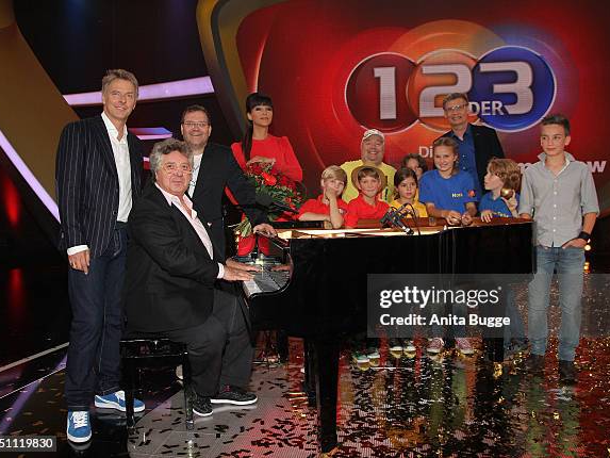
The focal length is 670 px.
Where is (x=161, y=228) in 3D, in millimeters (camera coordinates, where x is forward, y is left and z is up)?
(3084, 663, 2)

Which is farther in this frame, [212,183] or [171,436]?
[212,183]

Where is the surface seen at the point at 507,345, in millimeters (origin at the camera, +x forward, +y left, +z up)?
(4695, -1426, -822)

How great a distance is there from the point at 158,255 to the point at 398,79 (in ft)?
19.3

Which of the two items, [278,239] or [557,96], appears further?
[557,96]

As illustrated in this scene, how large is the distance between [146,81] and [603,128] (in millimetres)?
5736

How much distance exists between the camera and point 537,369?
4.11m

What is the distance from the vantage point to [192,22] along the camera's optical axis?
848 centimetres

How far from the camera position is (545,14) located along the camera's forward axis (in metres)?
8.10

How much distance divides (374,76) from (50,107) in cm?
422

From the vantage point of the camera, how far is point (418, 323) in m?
3.06

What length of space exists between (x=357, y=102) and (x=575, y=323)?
4.88 m

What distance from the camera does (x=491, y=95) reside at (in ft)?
26.7

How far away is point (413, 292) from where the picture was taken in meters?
2.91

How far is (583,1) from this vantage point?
8059 millimetres

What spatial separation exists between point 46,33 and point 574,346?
302 inches

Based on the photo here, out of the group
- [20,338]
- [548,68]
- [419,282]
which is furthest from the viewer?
[548,68]

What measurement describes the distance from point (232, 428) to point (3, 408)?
4.39 ft

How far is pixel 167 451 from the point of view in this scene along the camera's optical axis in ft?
9.82

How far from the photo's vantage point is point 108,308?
3.49 m

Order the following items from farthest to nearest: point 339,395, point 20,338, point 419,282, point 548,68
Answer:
point 548,68, point 20,338, point 339,395, point 419,282

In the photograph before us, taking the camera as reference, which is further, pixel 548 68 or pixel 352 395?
pixel 548 68

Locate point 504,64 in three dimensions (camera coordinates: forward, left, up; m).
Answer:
(8.15, -2.44, 2.01)
